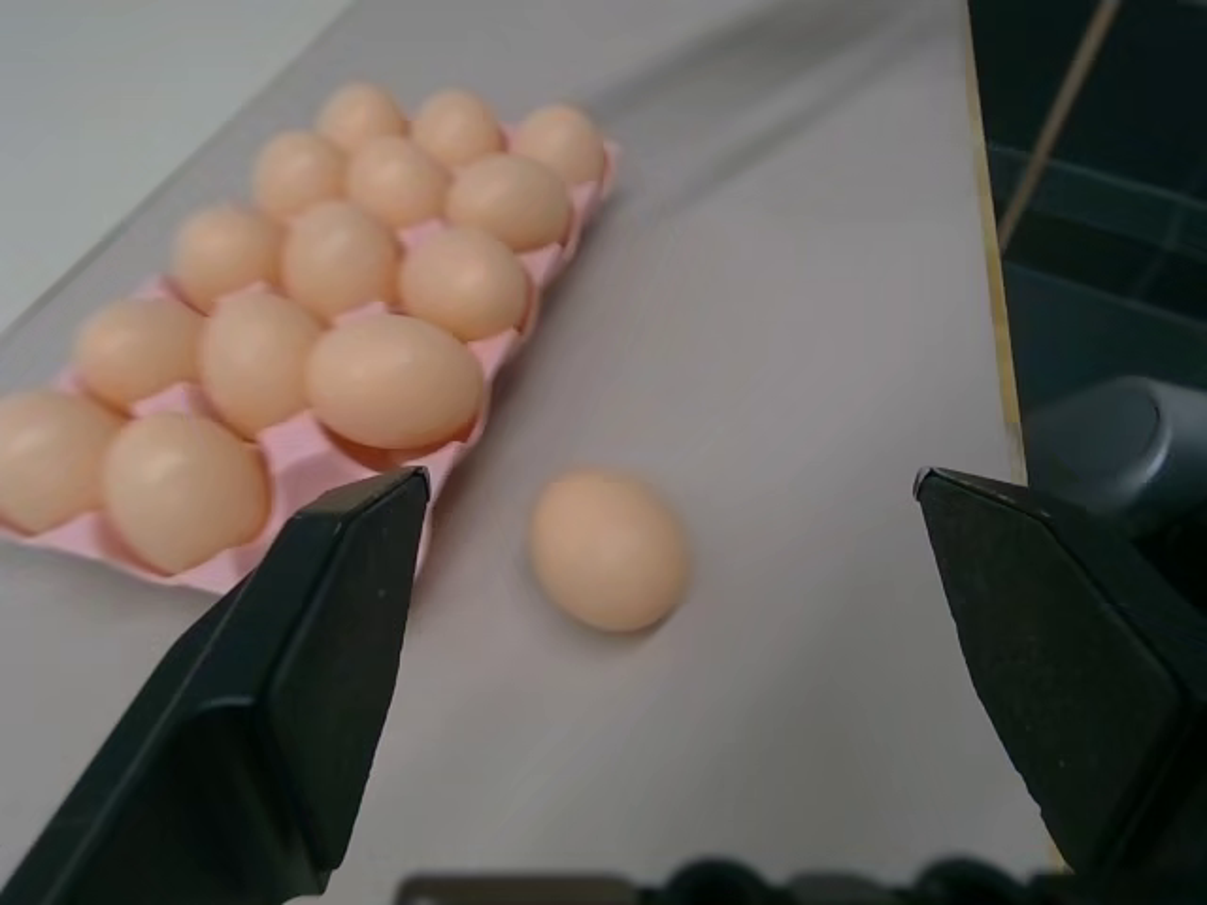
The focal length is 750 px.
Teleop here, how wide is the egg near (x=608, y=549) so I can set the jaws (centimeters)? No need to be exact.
Looks like 4 cm.
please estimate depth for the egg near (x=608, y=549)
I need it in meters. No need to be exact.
About 0.18 m.
